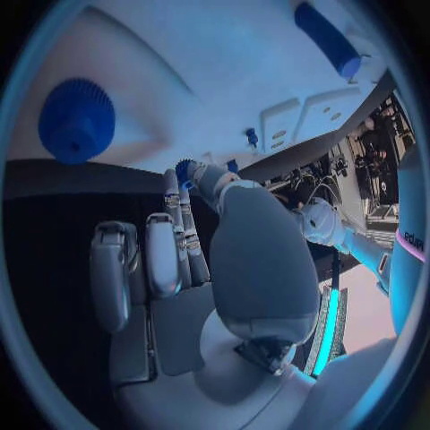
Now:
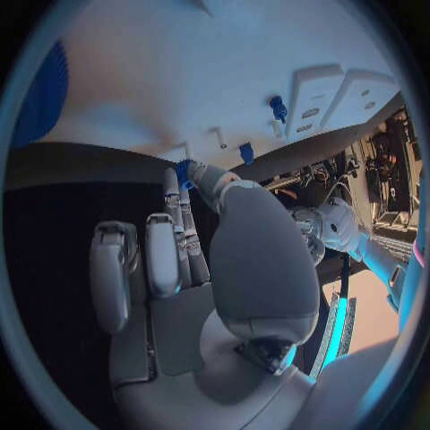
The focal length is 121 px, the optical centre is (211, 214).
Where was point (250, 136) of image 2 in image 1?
[235, 154]
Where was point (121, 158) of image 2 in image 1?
[138, 174]
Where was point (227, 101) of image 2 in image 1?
[214, 137]
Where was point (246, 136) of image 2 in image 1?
[232, 154]
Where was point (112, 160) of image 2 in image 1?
[131, 176]
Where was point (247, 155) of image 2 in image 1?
[233, 169]
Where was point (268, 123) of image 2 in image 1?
[246, 145]
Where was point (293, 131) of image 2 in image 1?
[268, 148]
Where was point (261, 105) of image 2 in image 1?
[239, 135]
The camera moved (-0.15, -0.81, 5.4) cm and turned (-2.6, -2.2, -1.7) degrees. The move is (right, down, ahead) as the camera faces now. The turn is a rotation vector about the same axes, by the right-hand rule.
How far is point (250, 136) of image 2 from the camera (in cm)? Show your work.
Match in image 1: (235, 154)
Lens distortion: too large to triangulate
Depth by eye ≈ 15.3 cm
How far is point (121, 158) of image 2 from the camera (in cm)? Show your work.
Match in image 1: (138, 174)
Lens distortion: too large to triangulate
Depth by eye ≈ 11.0 cm
